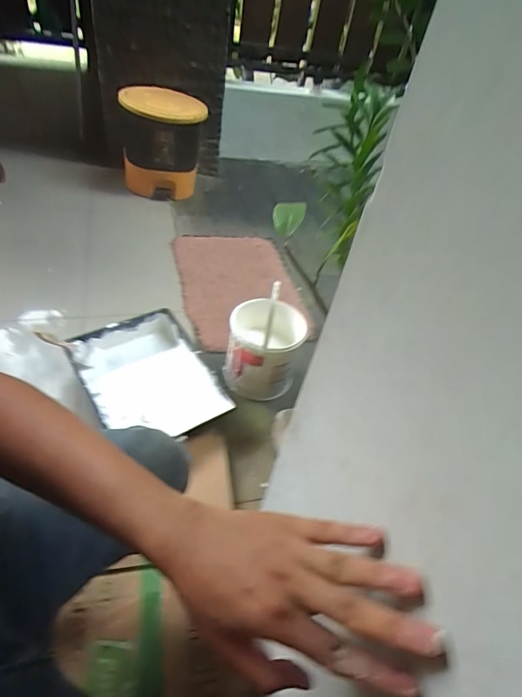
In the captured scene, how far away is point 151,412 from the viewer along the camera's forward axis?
3.151 feet

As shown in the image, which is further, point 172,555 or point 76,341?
point 76,341

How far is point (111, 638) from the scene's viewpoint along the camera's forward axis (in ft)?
2.174

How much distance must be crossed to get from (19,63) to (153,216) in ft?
4.413

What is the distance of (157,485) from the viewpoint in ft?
1.071

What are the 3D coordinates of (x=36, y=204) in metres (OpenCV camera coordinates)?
(-0.876, -0.560, 1.614)

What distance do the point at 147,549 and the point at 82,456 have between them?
9.8 centimetres

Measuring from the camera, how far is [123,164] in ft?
5.629

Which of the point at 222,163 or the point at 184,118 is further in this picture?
the point at 222,163

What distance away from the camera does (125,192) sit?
5.553 feet

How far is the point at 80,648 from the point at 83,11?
191.5 cm

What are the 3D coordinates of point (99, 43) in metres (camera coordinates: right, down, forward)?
(-0.589, -1.109, 1.511)

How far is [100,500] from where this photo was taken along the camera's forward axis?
0.311 metres

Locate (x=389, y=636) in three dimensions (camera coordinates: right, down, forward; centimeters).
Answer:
(6.6, 14.8, 21.3)

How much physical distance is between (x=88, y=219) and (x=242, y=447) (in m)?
1.146

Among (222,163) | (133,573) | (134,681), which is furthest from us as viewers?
(222,163)

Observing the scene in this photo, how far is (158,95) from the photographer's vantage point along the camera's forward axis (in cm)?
153.8

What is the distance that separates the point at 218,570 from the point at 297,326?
0.838 meters

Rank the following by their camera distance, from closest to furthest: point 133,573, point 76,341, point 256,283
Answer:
point 133,573
point 76,341
point 256,283

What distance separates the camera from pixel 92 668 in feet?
2.075

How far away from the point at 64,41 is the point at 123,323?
1.500 metres

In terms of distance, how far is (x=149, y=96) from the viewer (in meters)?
1.520

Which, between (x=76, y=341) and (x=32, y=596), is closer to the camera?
(x=32, y=596)
